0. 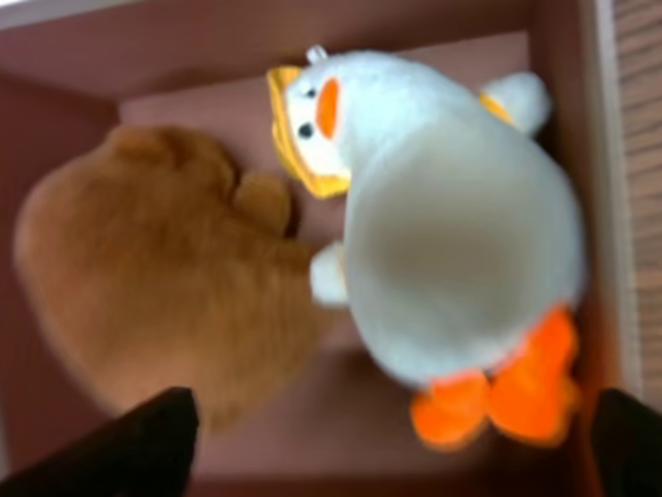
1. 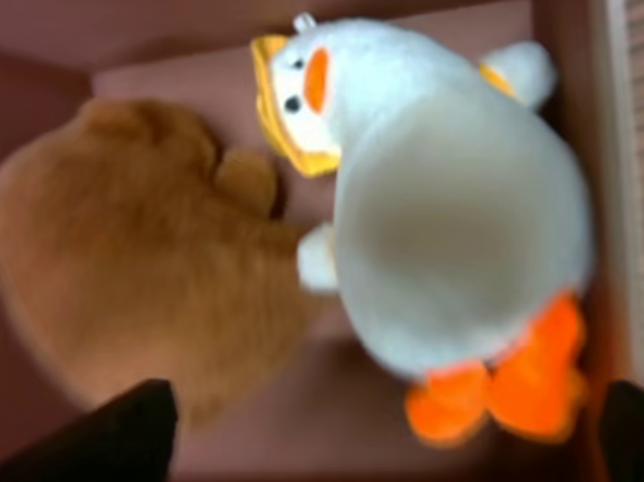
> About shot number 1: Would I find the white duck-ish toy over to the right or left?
right
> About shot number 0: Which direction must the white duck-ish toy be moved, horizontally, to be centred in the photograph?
left
